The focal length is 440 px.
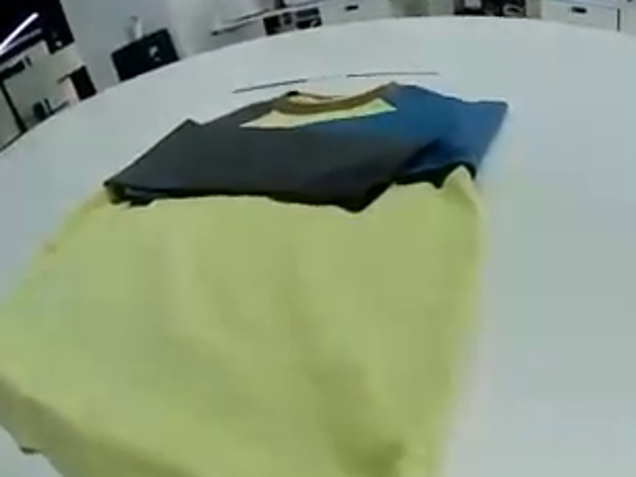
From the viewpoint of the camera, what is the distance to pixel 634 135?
29.7cm

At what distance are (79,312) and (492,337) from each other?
0.239 metres

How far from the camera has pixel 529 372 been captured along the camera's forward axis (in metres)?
0.142

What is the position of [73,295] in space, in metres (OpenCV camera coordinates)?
(-0.169, 0.028, 0.268)

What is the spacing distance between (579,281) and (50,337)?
298mm

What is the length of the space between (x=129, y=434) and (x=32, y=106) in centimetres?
661.5

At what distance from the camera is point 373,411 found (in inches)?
5.58

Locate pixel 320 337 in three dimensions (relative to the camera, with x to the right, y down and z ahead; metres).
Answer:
(0.001, 0.041, 0.178)

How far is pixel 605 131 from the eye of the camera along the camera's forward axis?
0.305 meters

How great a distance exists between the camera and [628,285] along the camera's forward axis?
0.541 feet

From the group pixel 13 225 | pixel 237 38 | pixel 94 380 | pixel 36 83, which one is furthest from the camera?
pixel 36 83

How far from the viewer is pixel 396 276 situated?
19.9cm

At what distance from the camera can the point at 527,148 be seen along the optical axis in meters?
0.290

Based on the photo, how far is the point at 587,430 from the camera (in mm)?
116

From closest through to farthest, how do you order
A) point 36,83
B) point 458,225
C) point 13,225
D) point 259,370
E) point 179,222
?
point 259,370, point 458,225, point 179,222, point 13,225, point 36,83

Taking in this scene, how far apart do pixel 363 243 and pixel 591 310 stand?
117mm

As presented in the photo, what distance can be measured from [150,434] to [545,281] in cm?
18.5

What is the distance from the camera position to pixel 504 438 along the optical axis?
0.123 meters

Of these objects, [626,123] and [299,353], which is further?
[626,123]

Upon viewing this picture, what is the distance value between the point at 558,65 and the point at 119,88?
1.309m

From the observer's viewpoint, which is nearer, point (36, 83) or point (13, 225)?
point (13, 225)

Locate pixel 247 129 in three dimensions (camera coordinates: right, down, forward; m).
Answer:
(-0.070, -0.113, 0.430)
